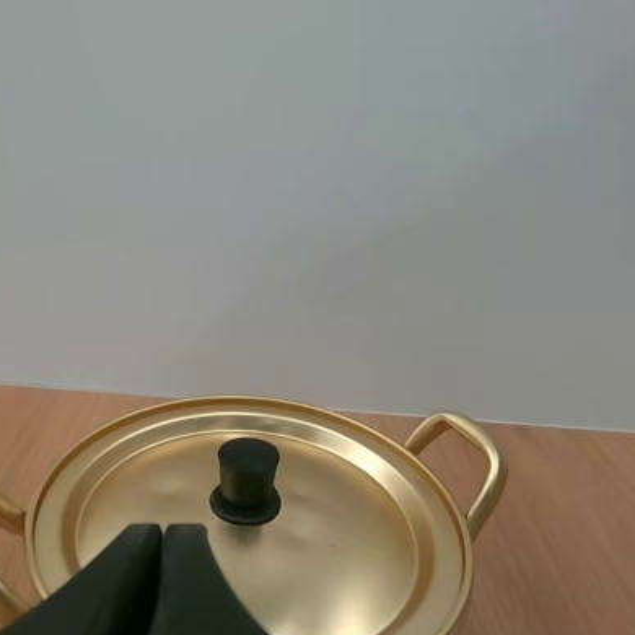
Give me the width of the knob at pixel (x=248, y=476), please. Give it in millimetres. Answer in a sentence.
To fit around the knob at pixel (x=248, y=476), the fingers should spread 19 mm.
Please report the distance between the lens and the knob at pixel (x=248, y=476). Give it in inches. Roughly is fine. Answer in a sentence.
The estimated depth of the knob at pixel (x=248, y=476) from the camera is 8 in.
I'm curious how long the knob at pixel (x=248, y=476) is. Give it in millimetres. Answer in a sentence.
The maximum extent of the knob at pixel (x=248, y=476) is roughly 30 mm.
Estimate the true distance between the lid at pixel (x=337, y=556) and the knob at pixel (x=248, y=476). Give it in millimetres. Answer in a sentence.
The lid at pixel (x=337, y=556) and the knob at pixel (x=248, y=476) sit about 39 mm from each other.
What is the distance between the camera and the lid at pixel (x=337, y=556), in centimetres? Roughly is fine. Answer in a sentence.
Looking through the camera, the lid at pixel (x=337, y=556) is about 21 cm away.
